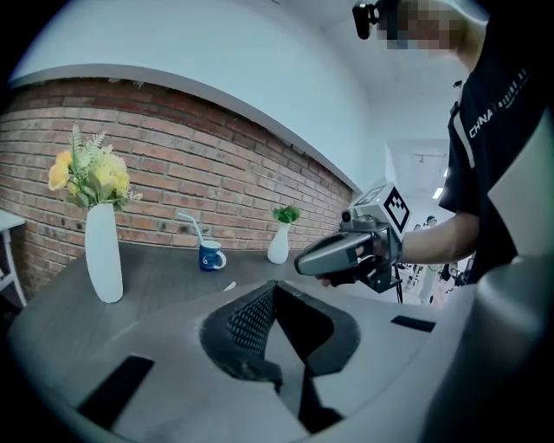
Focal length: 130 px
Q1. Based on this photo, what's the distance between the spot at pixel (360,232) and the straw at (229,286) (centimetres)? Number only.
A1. 37.1

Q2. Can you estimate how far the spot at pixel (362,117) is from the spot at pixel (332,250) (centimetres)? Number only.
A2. 183.9

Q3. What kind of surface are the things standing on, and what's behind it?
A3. They are on a dark grey tabletop in front of a red brick wall.

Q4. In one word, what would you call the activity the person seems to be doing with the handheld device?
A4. Demonstrating

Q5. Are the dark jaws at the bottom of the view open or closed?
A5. Open

